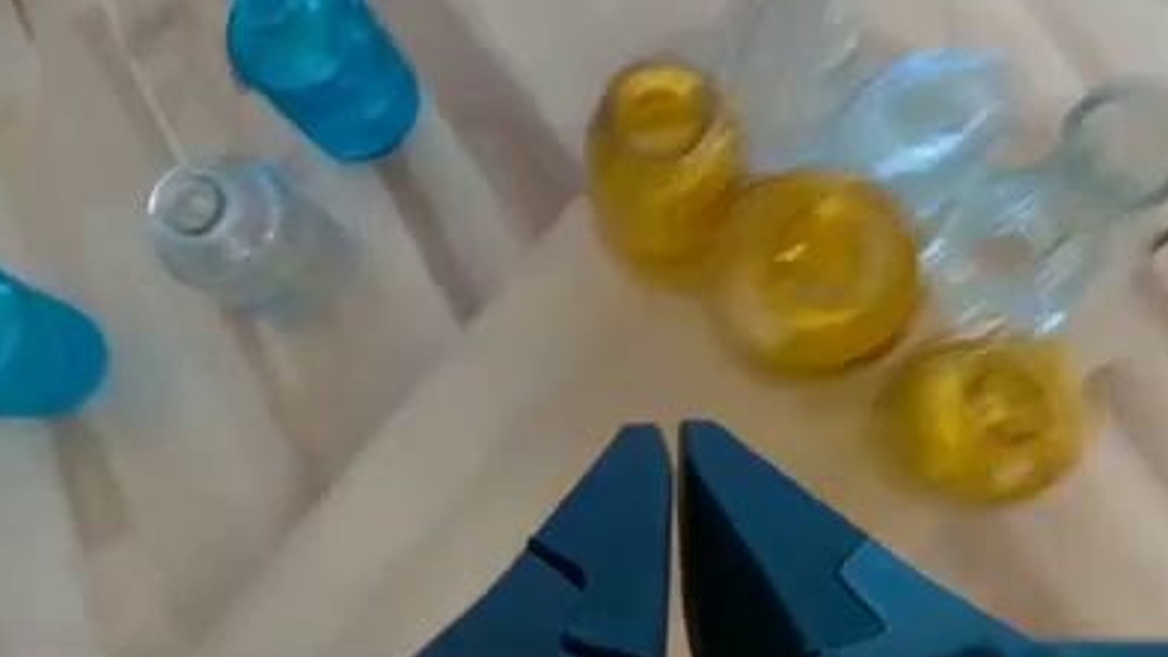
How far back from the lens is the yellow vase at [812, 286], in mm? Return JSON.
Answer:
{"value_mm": 303}
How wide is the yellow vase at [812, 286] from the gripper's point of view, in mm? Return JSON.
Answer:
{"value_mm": 65}
